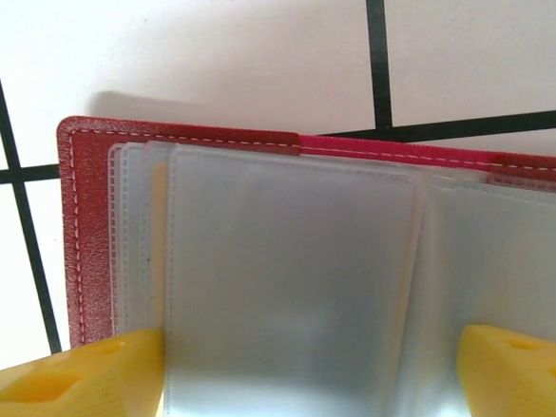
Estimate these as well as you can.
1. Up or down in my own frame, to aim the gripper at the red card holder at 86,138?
Up.
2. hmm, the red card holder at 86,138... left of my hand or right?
Left.
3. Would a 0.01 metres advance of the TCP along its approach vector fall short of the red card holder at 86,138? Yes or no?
Yes.
